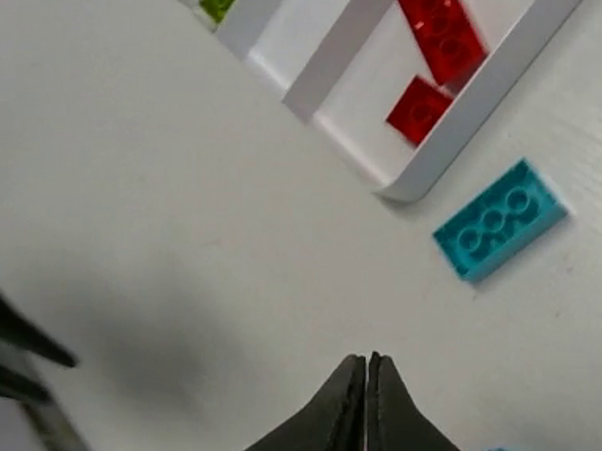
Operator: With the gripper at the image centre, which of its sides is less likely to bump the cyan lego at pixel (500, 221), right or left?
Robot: left
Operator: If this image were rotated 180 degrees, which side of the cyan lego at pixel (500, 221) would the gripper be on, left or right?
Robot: right
